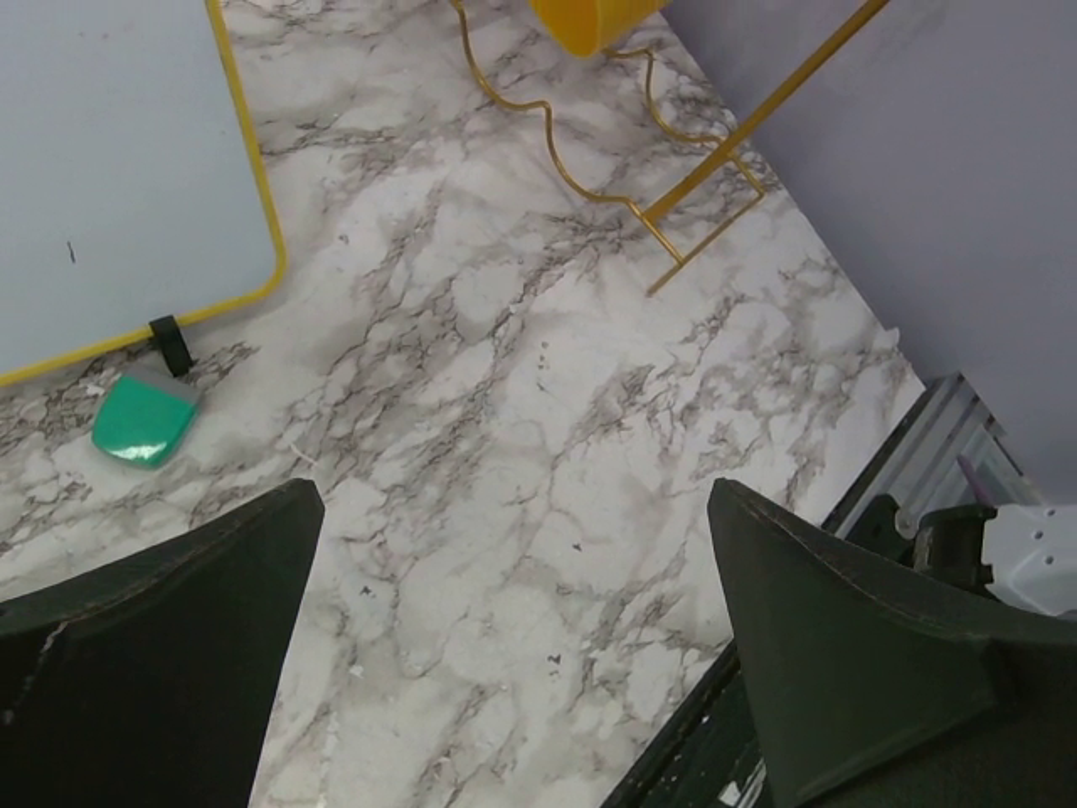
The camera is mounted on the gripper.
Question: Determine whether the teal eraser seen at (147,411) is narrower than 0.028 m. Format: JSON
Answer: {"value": false}

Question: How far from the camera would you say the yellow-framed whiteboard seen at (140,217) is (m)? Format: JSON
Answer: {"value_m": 0.339}

